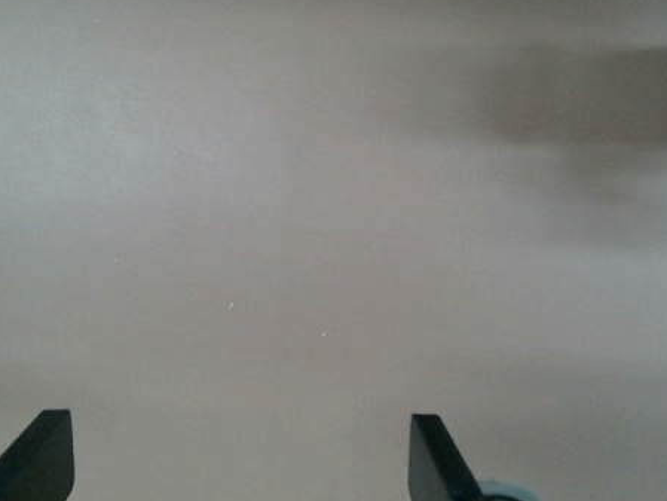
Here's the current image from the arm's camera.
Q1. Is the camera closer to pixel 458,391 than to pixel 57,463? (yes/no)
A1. No.

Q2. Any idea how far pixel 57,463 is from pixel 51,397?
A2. It comes to 52.5 centimeters.

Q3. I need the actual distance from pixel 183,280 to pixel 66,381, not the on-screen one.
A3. My estimate is 16.9 centimeters.

